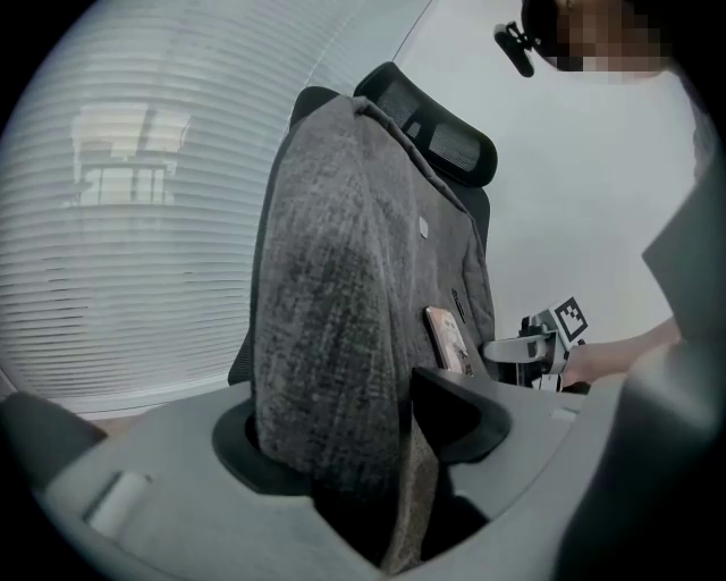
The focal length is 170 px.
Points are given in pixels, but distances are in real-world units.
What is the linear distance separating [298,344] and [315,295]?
0.022 metres

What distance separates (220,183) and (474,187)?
545 millimetres

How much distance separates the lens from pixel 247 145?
0.205 meters

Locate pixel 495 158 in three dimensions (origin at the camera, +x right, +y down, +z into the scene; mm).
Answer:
(313, -311, 288)

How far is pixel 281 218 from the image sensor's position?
0.243ft

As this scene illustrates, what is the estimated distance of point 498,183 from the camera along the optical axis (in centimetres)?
38.6

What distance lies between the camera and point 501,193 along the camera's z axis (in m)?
0.386

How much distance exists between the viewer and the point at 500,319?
423 mm

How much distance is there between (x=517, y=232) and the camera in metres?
0.375

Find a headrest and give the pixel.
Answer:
(449, 135)

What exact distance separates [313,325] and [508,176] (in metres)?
0.642

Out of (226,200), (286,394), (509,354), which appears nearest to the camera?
(286,394)

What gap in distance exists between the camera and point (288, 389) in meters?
0.061

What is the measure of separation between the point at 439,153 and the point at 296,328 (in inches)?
17.41

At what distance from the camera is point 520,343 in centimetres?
15.9

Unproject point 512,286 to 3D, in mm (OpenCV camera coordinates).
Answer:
(423, -6, 399)

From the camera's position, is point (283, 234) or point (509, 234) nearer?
point (283, 234)

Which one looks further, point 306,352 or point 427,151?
point 427,151
